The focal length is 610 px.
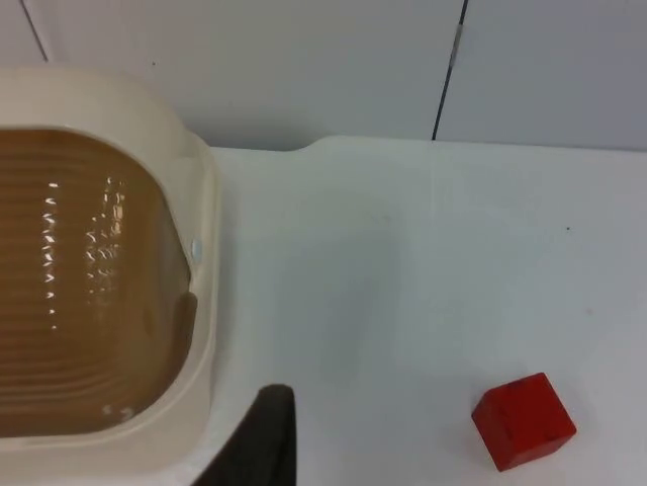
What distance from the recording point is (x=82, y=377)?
34.3 centimetres

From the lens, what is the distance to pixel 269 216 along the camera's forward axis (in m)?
0.625

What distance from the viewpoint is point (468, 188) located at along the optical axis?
0.649m

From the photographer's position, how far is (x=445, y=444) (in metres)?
0.491

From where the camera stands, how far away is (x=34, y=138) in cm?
32.3

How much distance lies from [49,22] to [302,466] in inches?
18.37

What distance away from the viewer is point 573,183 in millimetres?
655

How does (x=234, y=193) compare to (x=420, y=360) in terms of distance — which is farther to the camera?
(x=234, y=193)

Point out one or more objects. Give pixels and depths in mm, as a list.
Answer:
- red cube block (524,420): 448 mm

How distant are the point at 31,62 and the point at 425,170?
0.418 m

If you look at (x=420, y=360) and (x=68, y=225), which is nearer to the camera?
(x=68, y=225)

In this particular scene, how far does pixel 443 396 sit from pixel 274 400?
0.431m

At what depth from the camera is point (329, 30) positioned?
1.891 ft

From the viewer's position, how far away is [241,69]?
620 mm

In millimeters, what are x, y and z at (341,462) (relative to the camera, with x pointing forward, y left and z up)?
(481, -15, -157)

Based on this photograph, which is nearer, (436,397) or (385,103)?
(436,397)

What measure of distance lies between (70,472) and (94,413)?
119 millimetres

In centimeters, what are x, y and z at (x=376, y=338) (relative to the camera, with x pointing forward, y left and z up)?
(54.4, -4.8, -6.9)
